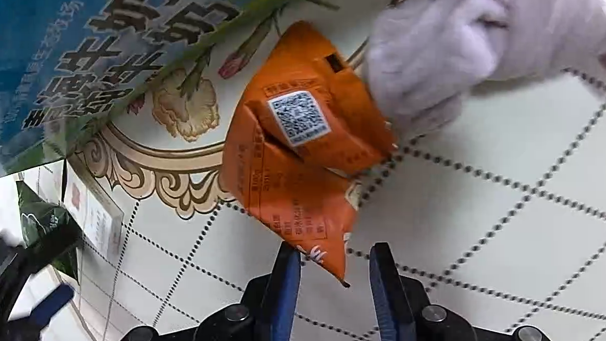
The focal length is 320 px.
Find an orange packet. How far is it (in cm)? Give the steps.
Location: (305, 120)
Opposite edges: (265, 224), (365, 86)
Size in pixels = sqrt((365 - 265)^2 + (224 - 86)^2) = 170 px
Physical size: about 5.3 cm
Depth = focal length * physical size / size in pixels = 320 * 5.3 / 170 = 10.0 cm
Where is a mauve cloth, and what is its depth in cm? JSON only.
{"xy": [482, 11], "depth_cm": 7.7}
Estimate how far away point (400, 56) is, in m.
0.084
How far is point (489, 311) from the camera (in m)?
0.137
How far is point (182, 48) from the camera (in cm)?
12.3
